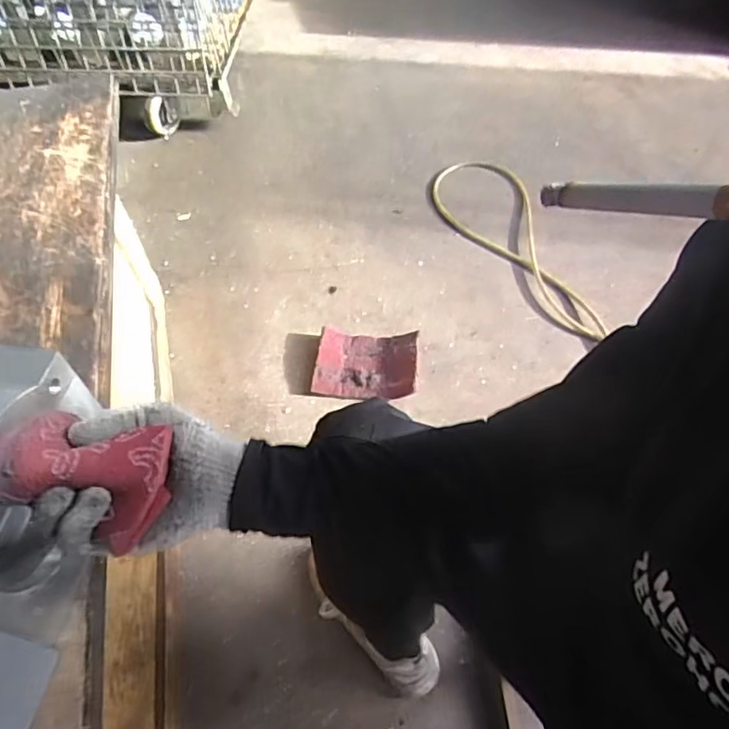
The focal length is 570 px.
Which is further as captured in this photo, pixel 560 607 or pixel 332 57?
pixel 332 57

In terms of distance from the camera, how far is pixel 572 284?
1.247m

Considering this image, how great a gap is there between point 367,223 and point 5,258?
33.65 inches

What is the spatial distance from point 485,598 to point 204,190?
1195 millimetres

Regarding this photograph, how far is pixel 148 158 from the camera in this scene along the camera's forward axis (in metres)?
1.544

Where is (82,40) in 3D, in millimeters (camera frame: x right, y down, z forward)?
(-663, -760, 1346)

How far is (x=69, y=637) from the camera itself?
44.0cm

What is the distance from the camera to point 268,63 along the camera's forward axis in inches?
67.12

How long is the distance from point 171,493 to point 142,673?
499 mm

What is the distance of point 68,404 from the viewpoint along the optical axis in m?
0.419

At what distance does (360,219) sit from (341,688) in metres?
0.977

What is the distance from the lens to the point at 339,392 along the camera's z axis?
3.624ft

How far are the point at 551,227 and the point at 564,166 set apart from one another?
0.861 ft

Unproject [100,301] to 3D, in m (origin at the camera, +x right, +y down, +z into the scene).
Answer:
(-0.282, -0.068, 0.612)

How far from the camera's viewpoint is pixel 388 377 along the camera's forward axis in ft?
3.649

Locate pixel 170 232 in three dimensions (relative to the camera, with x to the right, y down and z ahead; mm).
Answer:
(-454, -309, 1343)

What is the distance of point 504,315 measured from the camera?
1.220 metres

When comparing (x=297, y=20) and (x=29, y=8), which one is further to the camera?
(x=297, y=20)

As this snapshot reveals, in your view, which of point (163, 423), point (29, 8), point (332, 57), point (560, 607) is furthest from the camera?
point (332, 57)

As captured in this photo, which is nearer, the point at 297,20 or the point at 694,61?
the point at 694,61

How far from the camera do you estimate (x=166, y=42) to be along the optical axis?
1345mm

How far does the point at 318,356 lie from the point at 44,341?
603 millimetres

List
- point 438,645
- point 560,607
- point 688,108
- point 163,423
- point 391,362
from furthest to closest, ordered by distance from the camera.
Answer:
point 688,108 > point 391,362 > point 438,645 > point 560,607 > point 163,423
